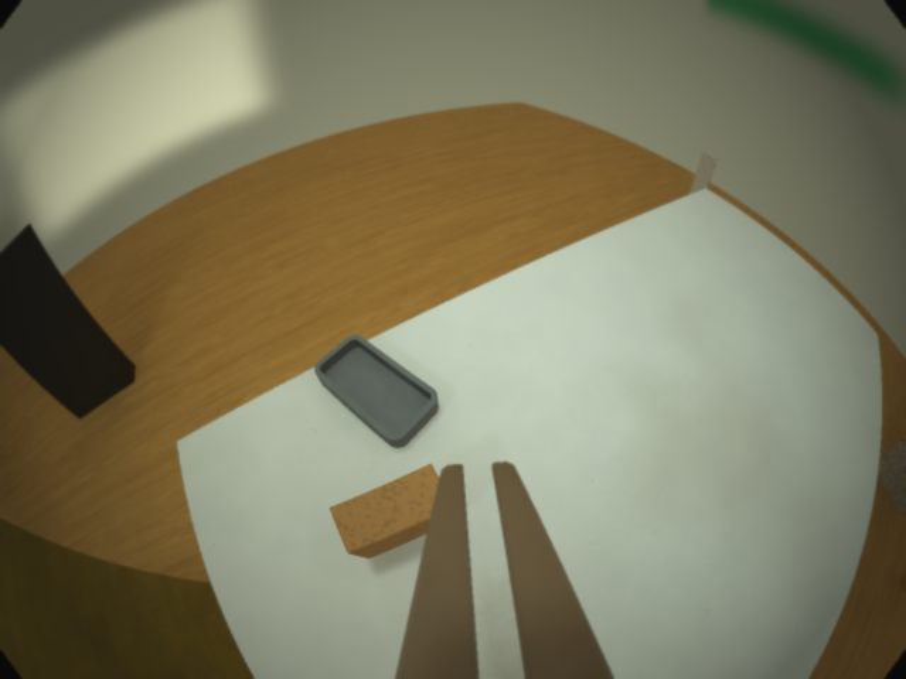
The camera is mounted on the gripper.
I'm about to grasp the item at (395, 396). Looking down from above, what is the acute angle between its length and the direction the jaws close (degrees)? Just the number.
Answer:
41
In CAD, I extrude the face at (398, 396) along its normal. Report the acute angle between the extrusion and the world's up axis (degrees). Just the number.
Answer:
0
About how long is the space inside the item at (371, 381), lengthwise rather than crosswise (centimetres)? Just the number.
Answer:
9.1
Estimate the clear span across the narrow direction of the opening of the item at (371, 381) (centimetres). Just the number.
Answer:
4.2
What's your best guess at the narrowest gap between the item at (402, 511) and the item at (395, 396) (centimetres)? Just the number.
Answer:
3.7
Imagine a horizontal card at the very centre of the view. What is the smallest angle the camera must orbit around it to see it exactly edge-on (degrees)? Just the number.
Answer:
51
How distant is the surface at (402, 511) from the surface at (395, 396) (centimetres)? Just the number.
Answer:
10.9
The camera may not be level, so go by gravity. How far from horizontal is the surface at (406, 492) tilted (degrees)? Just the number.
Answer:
0
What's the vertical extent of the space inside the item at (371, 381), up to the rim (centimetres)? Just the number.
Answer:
1.1
